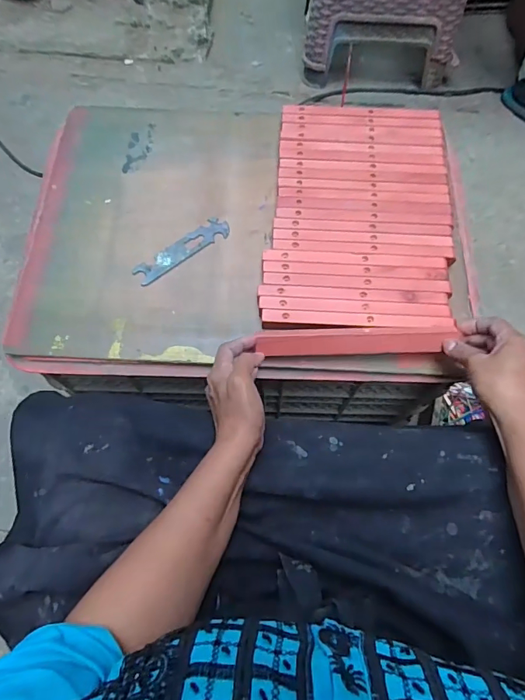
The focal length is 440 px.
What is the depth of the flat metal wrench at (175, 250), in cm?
56.8
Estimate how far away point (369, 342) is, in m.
0.489
